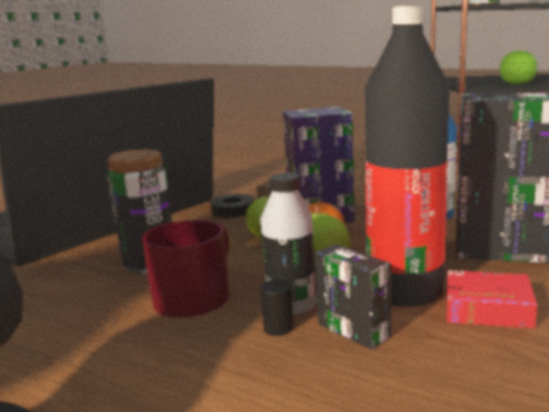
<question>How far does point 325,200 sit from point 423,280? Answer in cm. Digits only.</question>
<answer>27.7</answer>
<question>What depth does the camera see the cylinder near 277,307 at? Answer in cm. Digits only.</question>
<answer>55.5</answer>
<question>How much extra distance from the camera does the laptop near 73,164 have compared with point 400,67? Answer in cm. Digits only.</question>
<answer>26.4</answer>
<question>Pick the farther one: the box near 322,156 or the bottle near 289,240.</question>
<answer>box</answer>
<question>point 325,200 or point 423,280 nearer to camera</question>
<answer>point 423,280</answer>
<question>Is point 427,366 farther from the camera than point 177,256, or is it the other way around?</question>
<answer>point 177,256</answer>
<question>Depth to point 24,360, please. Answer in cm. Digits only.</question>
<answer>56.8</answer>
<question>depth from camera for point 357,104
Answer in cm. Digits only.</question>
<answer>200.6</answer>
